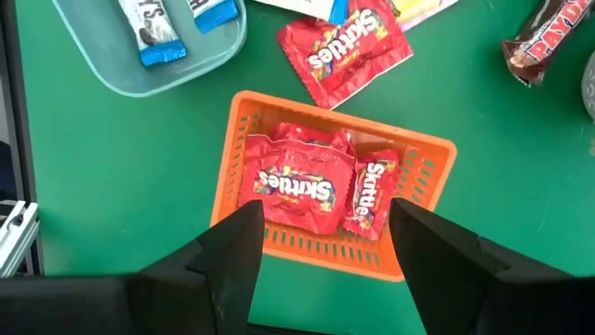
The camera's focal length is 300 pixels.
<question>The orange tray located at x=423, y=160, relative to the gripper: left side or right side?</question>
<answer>Right.</answer>
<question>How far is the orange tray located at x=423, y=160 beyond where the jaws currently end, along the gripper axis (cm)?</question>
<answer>12 centimeters.</answer>
